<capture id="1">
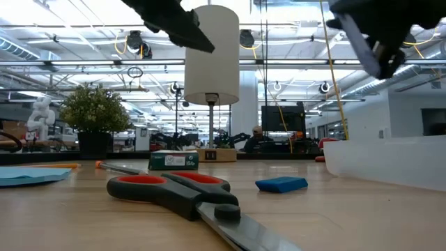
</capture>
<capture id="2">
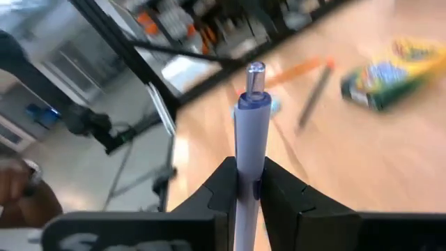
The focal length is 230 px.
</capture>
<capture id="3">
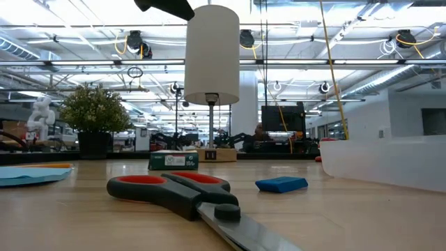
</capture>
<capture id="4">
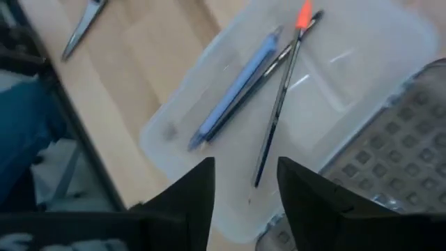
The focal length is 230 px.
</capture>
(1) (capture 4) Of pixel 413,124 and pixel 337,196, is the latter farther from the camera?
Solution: Nope.
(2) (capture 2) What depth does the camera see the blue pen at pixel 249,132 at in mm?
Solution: 77 millimeters.
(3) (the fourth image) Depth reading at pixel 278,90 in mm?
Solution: 212 millimeters.
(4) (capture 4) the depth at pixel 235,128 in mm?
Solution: 218 millimeters.
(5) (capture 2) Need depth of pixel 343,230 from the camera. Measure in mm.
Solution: 40 millimeters.
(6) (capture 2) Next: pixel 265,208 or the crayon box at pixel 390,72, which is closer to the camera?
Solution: Pixel 265,208.
